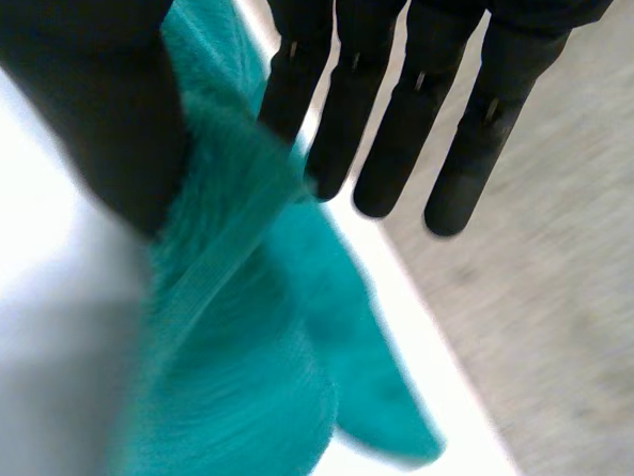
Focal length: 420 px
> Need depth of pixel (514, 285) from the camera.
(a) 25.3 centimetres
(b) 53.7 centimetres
(b) 53.7 centimetres
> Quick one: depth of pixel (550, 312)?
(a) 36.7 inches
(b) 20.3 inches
(b) 20.3 inches
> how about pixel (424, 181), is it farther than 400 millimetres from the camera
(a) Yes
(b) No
(a) Yes
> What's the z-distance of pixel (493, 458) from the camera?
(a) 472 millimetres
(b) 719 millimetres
(a) 472 millimetres
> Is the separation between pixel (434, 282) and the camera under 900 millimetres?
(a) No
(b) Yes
(b) Yes
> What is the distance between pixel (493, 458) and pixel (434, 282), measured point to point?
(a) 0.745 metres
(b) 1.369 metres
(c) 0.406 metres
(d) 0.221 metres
(d) 0.221 metres
